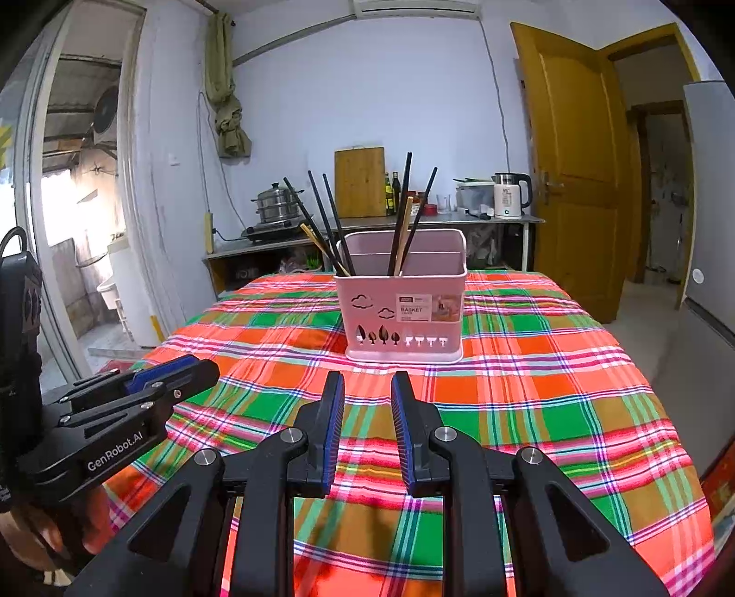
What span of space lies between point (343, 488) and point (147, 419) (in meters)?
0.16

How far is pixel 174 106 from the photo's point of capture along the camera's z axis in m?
1.00

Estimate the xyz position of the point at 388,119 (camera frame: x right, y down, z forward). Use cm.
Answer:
(13.6, -113.8, 154.6)

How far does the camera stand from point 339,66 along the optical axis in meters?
1.42

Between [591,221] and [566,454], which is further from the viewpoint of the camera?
[591,221]

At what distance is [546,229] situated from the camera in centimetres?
134.9

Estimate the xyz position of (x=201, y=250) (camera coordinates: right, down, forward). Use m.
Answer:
(-0.942, -0.280, 1.408)

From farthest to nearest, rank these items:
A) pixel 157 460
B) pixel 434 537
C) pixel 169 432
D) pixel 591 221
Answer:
pixel 591 221, pixel 169 432, pixel 157 460, pixel 434 537

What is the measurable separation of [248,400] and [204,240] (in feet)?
4.78

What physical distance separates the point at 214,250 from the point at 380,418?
158.6cm

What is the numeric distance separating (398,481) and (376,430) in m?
0.06

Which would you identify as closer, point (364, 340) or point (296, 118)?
point (364, 340)

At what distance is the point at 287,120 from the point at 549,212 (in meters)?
1.72

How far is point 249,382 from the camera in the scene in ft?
1.05

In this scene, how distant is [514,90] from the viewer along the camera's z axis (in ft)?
4.40

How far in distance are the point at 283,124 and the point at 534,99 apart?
156.4cm

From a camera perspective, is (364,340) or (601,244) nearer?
(364,340)

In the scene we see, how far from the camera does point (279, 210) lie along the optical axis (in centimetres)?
148.7

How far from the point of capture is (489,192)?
1430 mm

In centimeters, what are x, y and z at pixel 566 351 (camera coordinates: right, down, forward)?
(25.5, 6.5, 29.7)

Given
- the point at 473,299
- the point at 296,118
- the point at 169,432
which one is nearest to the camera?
the point at 169,432

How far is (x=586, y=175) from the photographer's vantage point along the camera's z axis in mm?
1196

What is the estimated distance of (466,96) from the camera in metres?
1.42
